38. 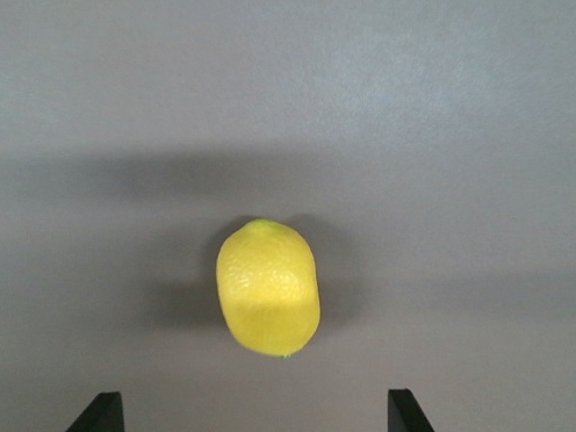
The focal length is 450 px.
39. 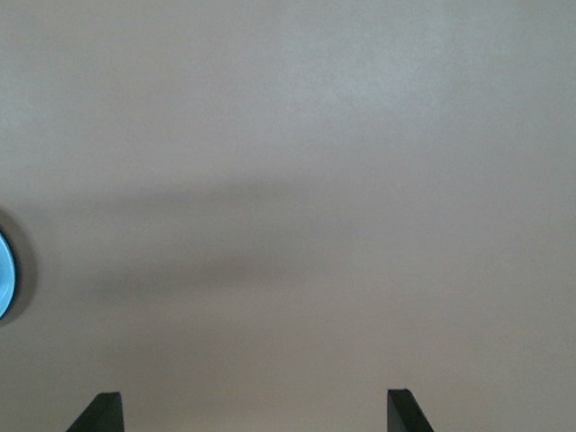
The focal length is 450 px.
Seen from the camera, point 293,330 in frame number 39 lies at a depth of 626mm.
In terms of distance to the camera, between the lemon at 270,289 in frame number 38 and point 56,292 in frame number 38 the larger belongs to point 56,292 in frame number 38.
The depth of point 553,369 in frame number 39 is 632mm.
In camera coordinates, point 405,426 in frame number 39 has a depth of 123mm.
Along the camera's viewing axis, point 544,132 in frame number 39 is 567mm out.
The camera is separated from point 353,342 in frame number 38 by 297mm.
